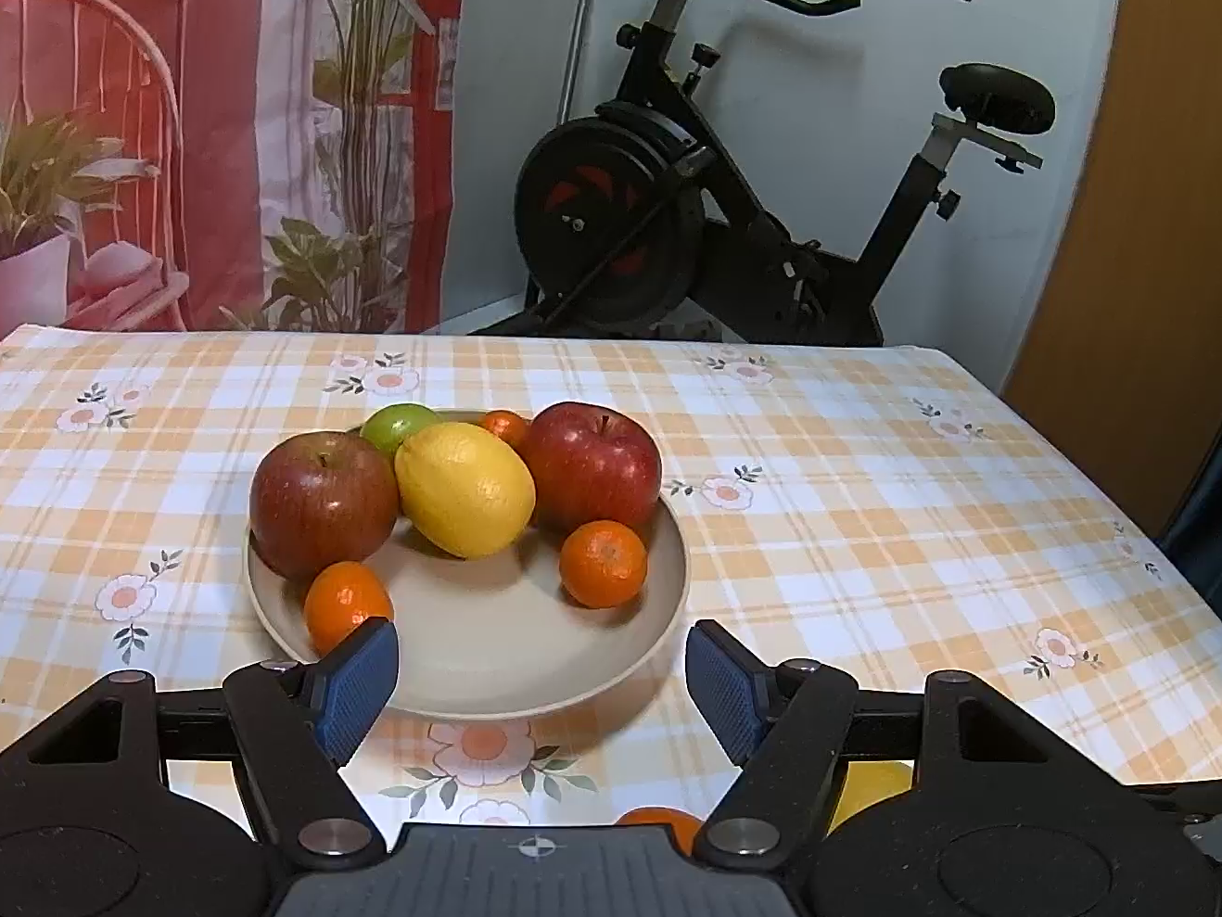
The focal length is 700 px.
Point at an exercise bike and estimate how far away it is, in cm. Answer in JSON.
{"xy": [617, 240], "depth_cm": 136.9}
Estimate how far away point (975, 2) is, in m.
0.913
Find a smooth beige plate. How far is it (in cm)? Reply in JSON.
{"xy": [493, 642], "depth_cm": 28.2}
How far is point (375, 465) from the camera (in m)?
0.286
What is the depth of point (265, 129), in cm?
68.5
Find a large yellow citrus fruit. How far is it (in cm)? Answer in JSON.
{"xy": [467, 490], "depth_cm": 28.7}
